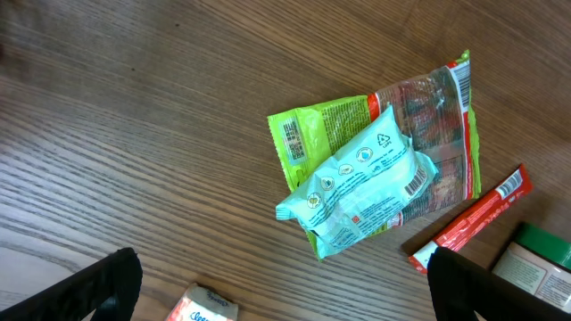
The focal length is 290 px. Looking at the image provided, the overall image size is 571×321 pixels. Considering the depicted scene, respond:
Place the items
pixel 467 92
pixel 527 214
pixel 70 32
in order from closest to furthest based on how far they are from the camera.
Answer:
pixel 70 32 → pixel 467 92 → pixel 527 214

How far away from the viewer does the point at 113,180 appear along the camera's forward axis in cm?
23.1

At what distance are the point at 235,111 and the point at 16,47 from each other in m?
0.152

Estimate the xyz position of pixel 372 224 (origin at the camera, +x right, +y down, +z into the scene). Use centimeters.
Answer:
(7.2, 5.3, 24.2)

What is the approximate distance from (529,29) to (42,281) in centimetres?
48.1

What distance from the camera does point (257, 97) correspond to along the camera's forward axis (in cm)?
23.3

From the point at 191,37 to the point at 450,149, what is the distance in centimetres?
22.8

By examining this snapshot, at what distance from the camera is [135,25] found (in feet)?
0.671

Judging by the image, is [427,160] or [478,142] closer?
[427,160]

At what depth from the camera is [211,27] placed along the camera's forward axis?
8.40 inches

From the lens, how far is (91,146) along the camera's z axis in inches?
8.70

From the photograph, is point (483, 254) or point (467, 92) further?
point (483, 254)

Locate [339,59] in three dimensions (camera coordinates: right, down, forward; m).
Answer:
(0.043, -0.083, 0.236)

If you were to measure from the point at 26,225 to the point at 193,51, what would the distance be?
0.192m

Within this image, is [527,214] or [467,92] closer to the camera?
[467,92]

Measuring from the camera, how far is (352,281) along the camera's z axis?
0.299 metres

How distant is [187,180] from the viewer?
0.241m

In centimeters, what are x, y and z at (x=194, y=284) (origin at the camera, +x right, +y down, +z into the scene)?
(-8.4, 11.3, 26.5)

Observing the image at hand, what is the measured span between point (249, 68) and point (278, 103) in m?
0.036

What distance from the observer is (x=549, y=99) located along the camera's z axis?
28.2 cm

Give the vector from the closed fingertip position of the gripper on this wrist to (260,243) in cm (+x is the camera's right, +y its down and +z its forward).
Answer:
(-2.3, 4.3, 17.3)

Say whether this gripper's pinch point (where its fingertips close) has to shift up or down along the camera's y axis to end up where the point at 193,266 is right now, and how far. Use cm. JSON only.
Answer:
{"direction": "down", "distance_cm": 6.2}

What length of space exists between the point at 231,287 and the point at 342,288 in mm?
113

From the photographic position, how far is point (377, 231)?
10.42 inches

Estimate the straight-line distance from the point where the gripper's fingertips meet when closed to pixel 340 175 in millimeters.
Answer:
140

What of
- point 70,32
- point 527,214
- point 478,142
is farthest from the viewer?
point 527,214

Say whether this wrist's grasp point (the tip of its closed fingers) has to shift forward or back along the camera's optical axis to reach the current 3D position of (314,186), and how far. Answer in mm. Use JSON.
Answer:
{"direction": "forward", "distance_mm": 130}
